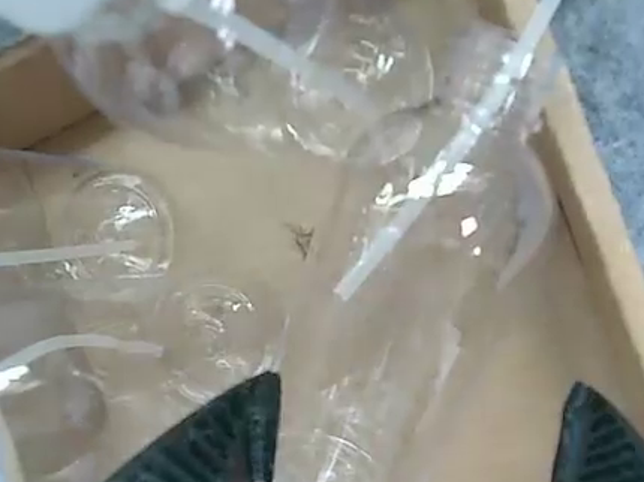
range the spot at <500, 117> to the cardboard box at <623, 285> ... 1.4 in
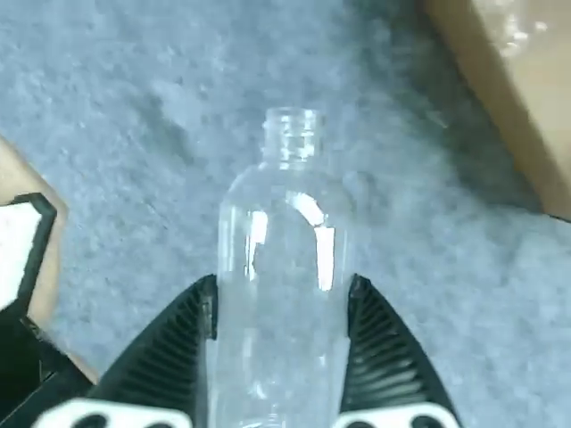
range the spot at <479, 300> to the spot at <179, 74> ... 7.3 in
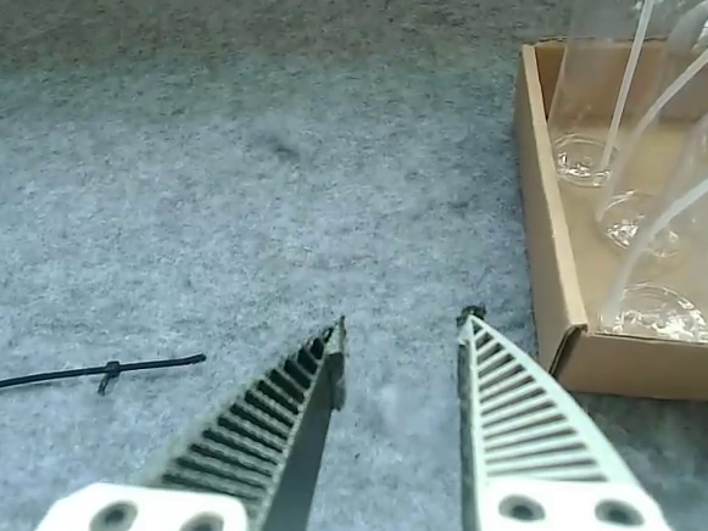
range the spot at <34, 515> to the spot at <489, 386> ... 6.2 in
